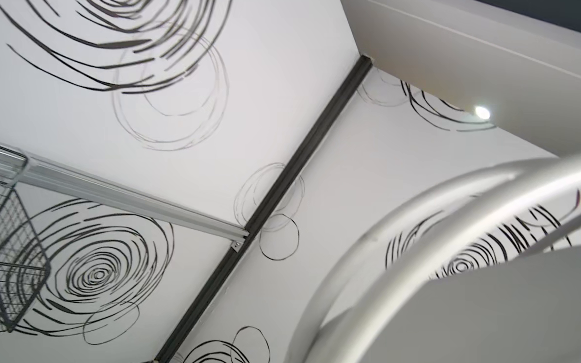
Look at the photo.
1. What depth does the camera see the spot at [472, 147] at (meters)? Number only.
0.701
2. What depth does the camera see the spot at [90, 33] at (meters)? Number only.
0.438
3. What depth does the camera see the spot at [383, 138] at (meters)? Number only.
0.797
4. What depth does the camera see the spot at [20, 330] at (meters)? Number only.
0.562
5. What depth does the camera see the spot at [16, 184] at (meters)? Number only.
0.461
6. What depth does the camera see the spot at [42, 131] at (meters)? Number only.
0.447
